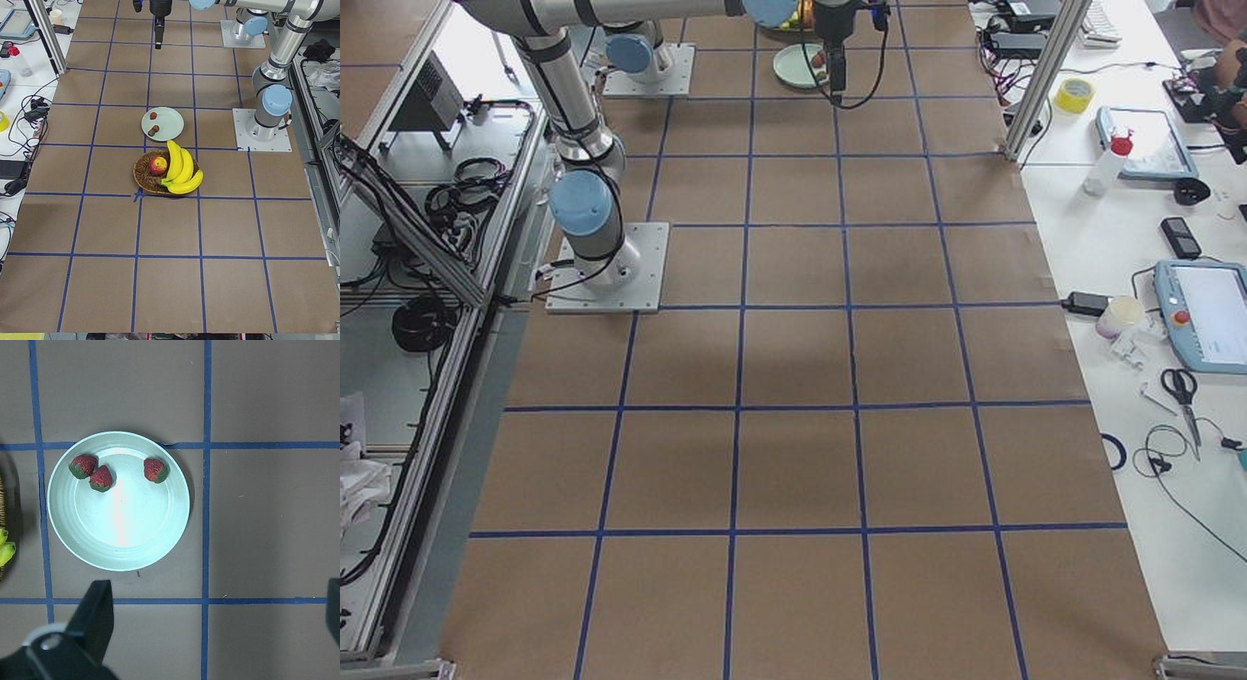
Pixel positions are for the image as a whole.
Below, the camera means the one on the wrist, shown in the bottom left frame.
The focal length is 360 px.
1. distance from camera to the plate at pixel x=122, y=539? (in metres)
Roughly 0.528 metres.
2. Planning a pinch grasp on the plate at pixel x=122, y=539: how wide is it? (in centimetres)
About 20.0 centimetres across.
